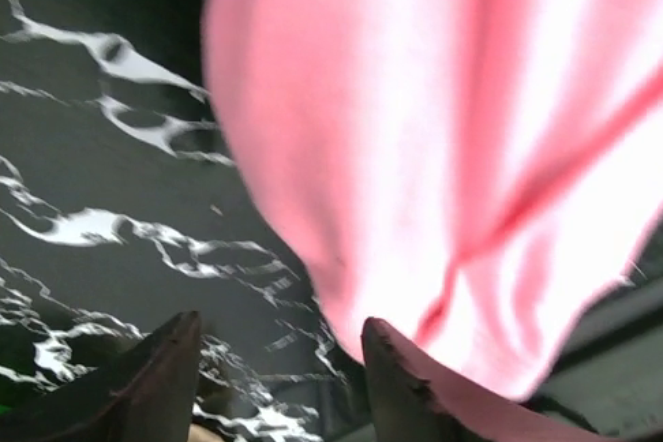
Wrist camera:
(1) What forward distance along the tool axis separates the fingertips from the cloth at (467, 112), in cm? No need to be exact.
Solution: 3 cm
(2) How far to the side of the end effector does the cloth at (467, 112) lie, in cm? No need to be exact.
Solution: 5 cm to the right
